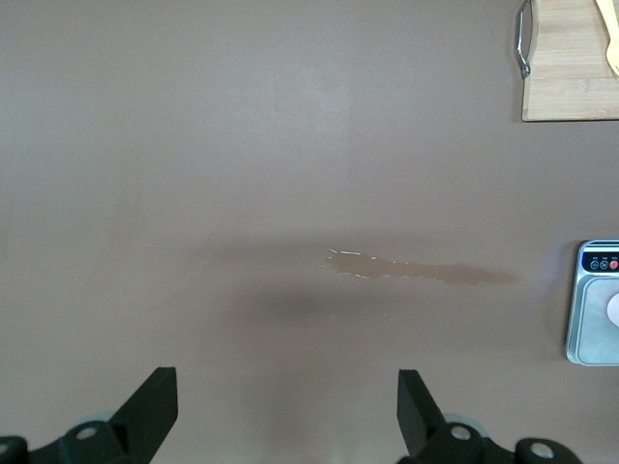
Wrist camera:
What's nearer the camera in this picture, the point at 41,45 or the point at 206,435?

The point at 41,45 is closer.

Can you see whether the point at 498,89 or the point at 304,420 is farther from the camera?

The point at 304,420, I'd say.

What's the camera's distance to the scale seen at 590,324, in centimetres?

Close to 56.9 cm.

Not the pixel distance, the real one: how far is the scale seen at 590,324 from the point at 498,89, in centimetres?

It's about 38.2 cm.

